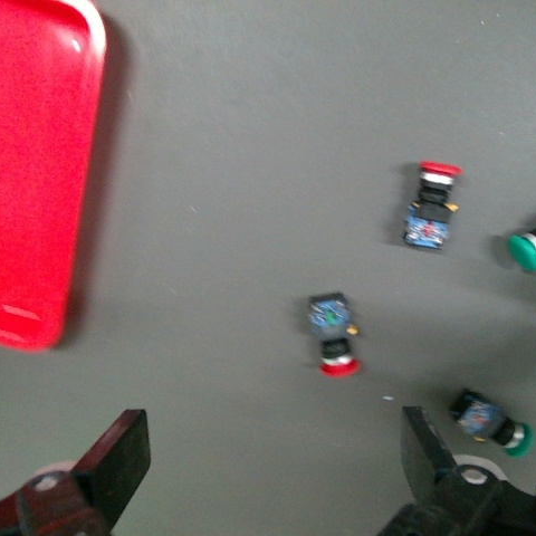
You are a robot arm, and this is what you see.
The arm's lateral step to align the jaws with the red tray at 24,60 is 24.2 centimeters left.
To line the gripper up with the red tray at 24,60 in its own frame, it must move 23.3 centimeters up.
Ignoring sideways offset, the red tray at 24,60 is ahead of the fingertips along the approach axis by 24.3 centimeters.
